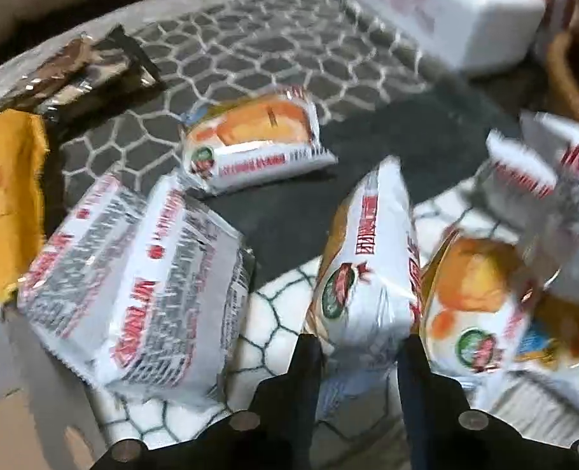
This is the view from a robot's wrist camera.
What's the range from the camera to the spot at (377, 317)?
4.3 inches
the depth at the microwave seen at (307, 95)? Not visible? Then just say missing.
missing
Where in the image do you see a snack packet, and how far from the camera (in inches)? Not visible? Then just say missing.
(369, 266), 4.5 inches
